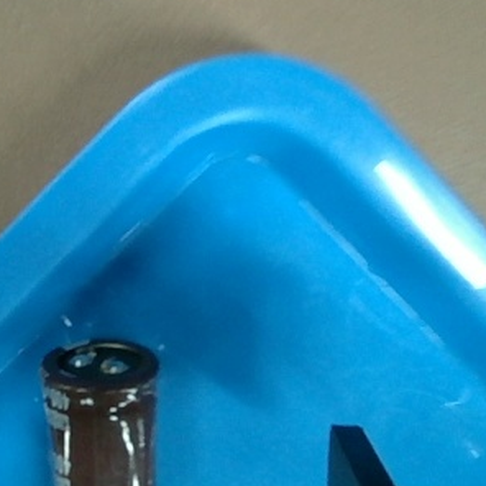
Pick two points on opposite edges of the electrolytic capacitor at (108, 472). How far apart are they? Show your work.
Physical span ≈ 2.4 cm
Edge pixels: (53, 472), (155, 472)
Apparent span = 155 − 53 = 102 px
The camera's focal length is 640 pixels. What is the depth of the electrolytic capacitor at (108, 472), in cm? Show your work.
Depth = focal length × physical span ÷ apparent span = 640 × 2.4 ÷ 102 = 15.1 cm
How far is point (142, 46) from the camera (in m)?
0.158
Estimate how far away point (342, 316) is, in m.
0.168
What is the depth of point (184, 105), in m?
0.128
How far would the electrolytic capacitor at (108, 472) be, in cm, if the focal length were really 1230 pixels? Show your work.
Depth = focal length × physical span ÷ apparent span = 1230 × 2.4 ÷ 102 = 28.9 cm
